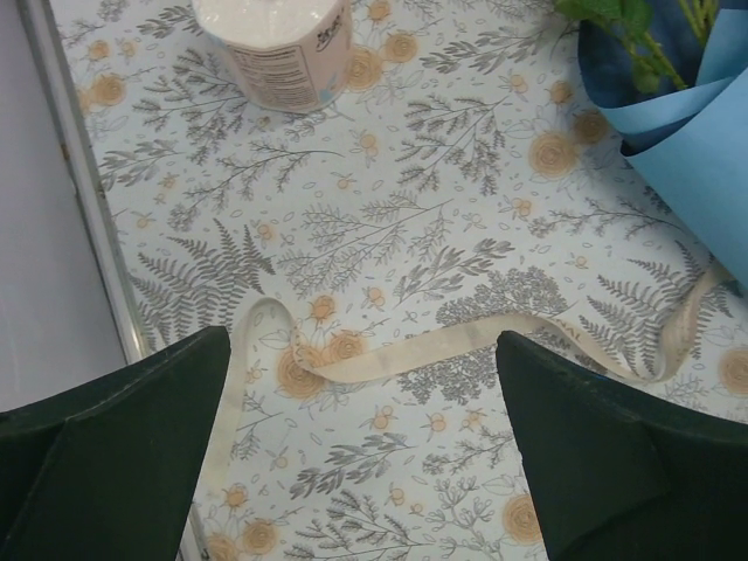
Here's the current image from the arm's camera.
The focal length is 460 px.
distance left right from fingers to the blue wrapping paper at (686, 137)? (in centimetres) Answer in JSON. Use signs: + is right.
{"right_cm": 21.8}
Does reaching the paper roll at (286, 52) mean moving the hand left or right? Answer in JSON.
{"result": "left"}
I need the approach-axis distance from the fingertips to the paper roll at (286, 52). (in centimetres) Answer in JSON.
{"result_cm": 22.6}
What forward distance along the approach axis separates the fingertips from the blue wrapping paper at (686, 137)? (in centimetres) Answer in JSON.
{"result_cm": 19.2}
